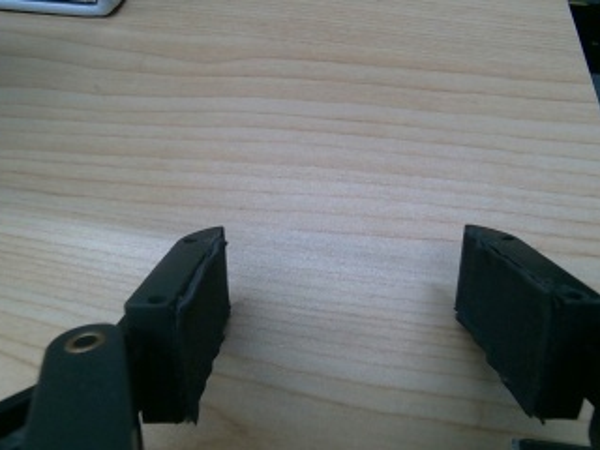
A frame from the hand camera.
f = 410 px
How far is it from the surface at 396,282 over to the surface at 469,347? approximately 2.5 cm
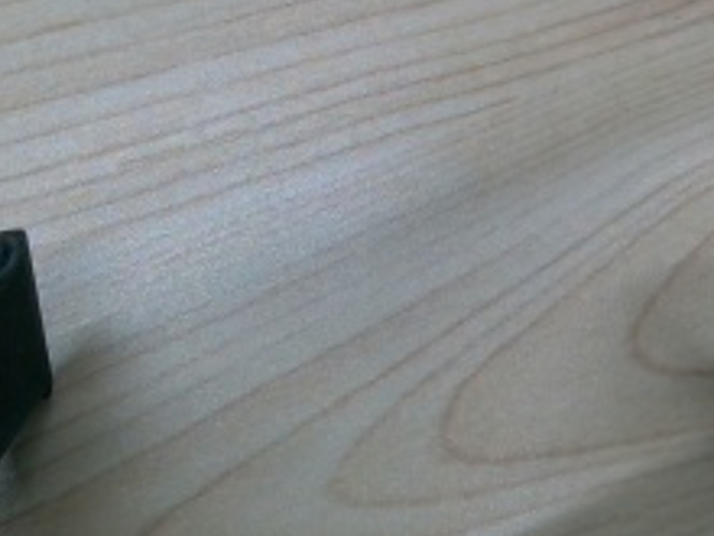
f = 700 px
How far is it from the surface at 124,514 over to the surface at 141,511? approximately 0.3 cm
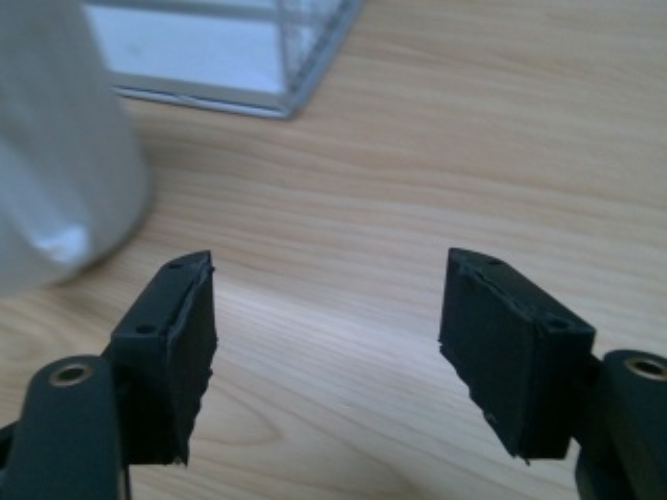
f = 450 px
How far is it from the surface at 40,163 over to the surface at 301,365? approximately 10.1 cm
